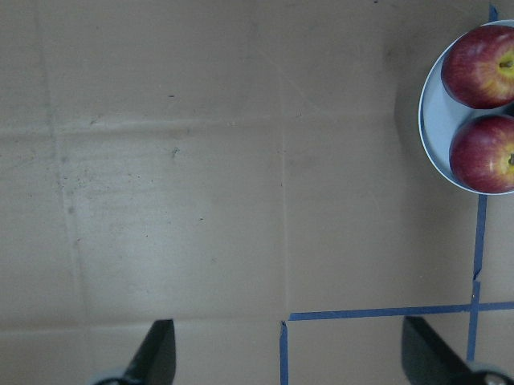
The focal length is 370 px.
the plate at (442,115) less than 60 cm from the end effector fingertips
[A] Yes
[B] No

[A] Yes

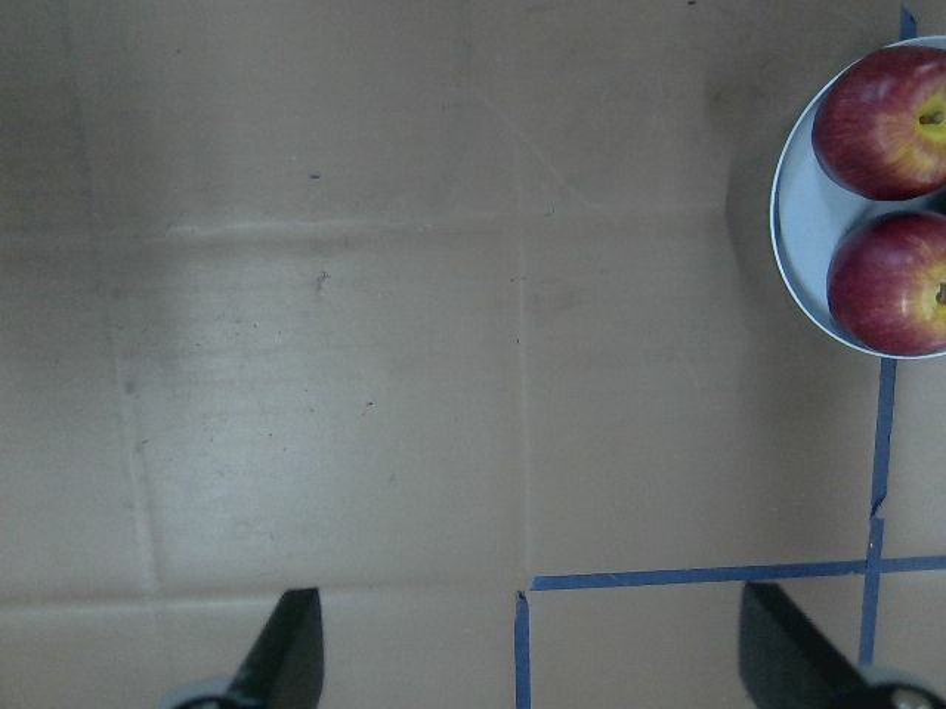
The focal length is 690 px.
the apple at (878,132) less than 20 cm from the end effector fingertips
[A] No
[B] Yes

[A] No

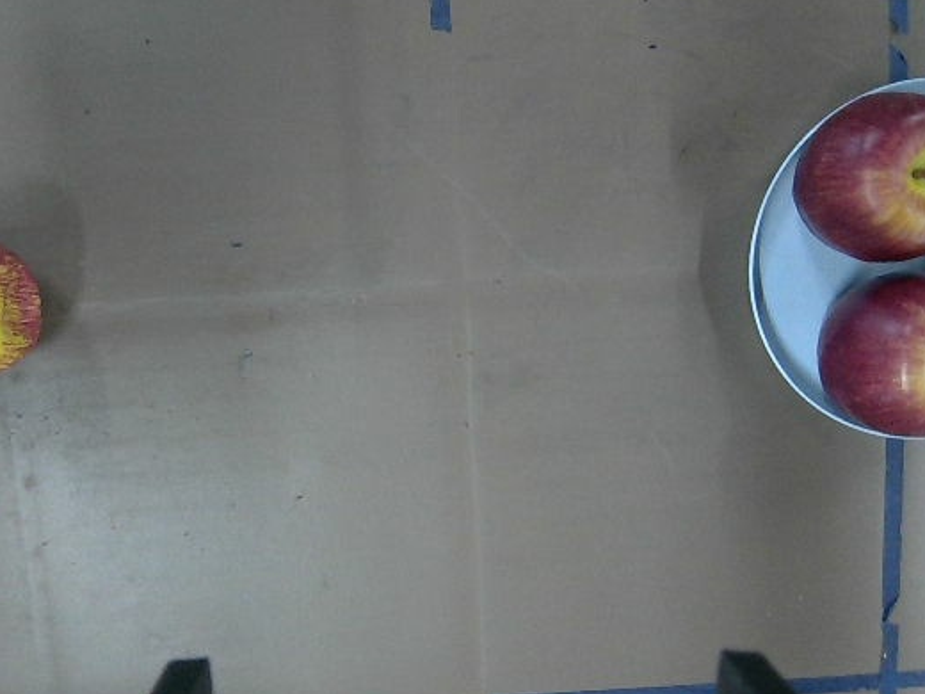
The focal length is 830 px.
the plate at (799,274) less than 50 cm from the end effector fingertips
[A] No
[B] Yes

[B] Yes

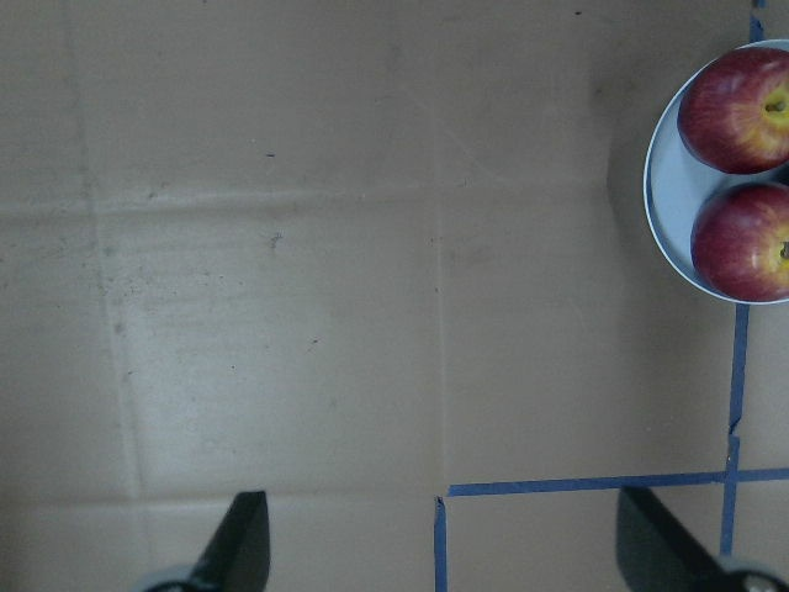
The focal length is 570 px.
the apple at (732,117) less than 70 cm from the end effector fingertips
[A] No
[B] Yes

[B] Yes

